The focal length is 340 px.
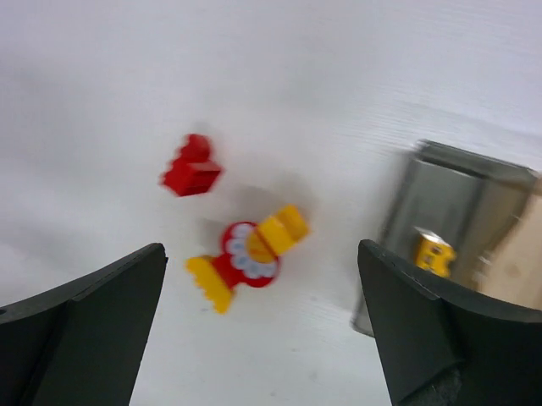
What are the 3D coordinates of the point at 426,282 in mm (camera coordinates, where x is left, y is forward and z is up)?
(-43, 94, -22)

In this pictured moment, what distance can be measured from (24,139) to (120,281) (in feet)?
1.386

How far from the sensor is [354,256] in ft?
1.081

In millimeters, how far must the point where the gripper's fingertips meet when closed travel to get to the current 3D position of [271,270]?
151

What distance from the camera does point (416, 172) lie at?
0.306 metres

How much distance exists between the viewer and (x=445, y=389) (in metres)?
0.075

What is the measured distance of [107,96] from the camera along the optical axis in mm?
379

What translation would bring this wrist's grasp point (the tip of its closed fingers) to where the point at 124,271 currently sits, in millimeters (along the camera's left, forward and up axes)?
(44, -39, -3)

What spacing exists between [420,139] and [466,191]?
0.061 metres

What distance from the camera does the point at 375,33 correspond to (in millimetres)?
301

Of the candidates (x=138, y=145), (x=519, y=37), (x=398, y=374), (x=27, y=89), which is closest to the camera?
(x=398, y=374)

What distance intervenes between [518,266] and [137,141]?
39.9 cm

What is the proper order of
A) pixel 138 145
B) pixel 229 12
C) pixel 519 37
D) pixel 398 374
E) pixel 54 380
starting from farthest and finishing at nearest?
pixel 138 145
pixel 229 12
pixel 519 37
pixel 398 374
pixel 54 380

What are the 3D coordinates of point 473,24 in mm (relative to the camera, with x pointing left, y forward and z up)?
(-171, 281, 154)

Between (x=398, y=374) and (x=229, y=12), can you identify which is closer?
(x=398, y=374)

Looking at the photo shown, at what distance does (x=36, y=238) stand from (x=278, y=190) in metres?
0.331

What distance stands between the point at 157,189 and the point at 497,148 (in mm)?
338

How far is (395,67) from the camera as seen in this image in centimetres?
30.0

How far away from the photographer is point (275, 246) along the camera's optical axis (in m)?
0.291

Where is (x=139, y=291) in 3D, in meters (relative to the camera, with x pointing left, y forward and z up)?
(0.048, 0.121, -0.031)

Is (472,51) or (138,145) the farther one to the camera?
(138,145)

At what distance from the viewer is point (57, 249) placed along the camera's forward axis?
0.424 m

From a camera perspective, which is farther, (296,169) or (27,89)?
(27,89)

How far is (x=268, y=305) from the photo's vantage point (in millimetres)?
358

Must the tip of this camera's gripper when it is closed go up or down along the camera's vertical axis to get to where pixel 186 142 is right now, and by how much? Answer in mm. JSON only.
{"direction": "up", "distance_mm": 81}

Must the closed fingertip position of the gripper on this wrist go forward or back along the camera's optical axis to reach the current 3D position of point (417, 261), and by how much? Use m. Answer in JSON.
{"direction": "forward", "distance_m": 0.138}

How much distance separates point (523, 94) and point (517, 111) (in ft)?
0.046
